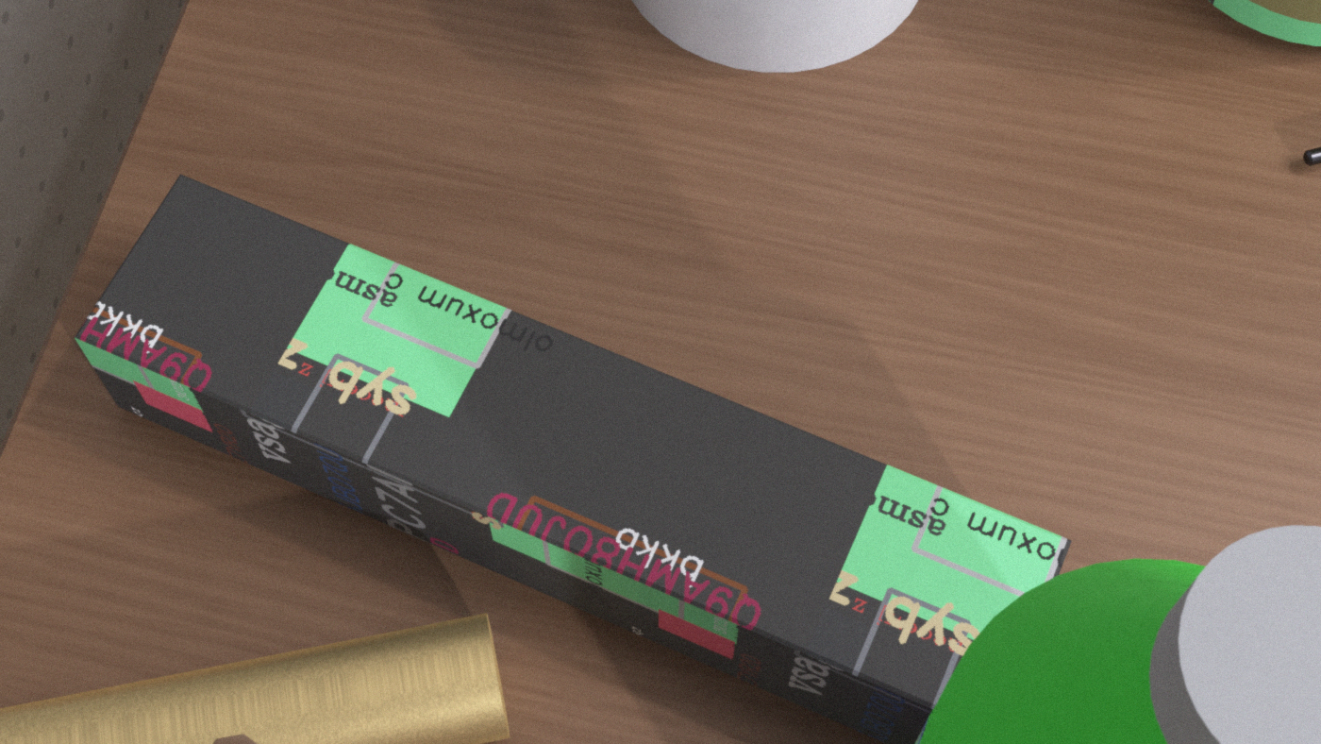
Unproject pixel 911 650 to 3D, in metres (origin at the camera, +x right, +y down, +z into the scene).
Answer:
(0.050, 0.055, 0.376)

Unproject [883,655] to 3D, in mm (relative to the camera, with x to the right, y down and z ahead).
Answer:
(44, 56, 375)

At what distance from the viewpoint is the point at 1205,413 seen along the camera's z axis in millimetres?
440

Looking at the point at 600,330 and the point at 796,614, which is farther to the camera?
the point at 600,330

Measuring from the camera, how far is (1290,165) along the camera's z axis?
46.8 cm

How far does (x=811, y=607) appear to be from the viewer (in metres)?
0.379

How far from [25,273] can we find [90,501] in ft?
0.918

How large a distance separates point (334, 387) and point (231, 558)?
0.174 feet

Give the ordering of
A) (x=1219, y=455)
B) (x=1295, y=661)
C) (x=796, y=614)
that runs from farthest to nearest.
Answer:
(x=1219, y=455) > (x=796, y=614) > (x=1295, y=661)

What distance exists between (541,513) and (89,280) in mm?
140

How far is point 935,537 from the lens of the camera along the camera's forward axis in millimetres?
386

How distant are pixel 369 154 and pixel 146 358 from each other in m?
0.092

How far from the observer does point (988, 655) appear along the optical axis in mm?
259

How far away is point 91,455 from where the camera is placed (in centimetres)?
43.4

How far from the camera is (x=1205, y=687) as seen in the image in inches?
7.85

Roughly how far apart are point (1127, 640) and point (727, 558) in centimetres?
15.8

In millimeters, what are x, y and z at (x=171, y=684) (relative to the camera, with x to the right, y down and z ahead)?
(-100, 64, 387)

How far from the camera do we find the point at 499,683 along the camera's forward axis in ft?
1.306

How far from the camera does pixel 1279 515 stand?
42.9 centimetres

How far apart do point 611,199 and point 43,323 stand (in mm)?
328

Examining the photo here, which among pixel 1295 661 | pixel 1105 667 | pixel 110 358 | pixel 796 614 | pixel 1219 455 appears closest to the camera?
pixel 1295 661

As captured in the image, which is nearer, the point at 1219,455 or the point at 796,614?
the point at 796,614

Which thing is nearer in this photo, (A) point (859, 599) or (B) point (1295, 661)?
(B) point (1295, 661)
